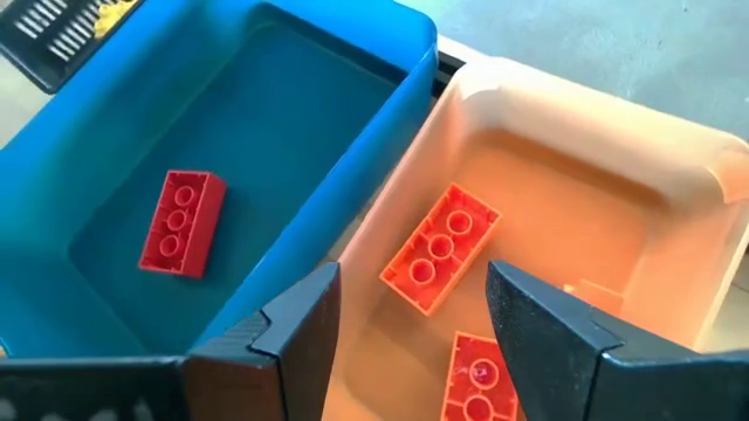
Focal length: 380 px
Query: Q: in the end effector's frame, how should the end effector translate to align with the orange bin @ (609, 152)? A rough figure will do. Reply in plain English.
Result: 0.11 m to the right and 0.02 m up, then it's aligned.
Query: Report the distance the orange bin @ (609, 152) lies ahead of the fingertips along the gripper's heading. A rough figure will do. Reply in plain English.
Result: That'd be 0.10 m.
